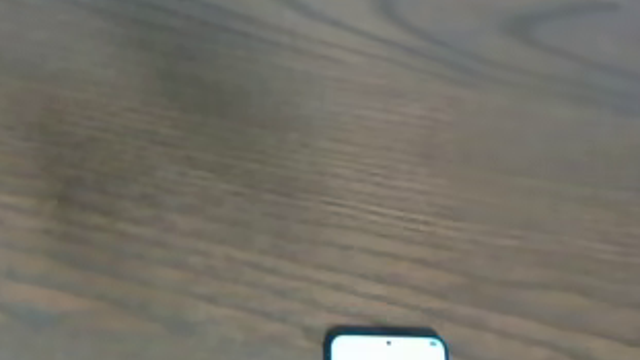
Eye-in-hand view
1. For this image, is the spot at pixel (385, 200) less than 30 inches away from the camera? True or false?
True.
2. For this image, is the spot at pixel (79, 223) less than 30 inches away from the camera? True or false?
True.
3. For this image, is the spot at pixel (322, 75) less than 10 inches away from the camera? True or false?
False.
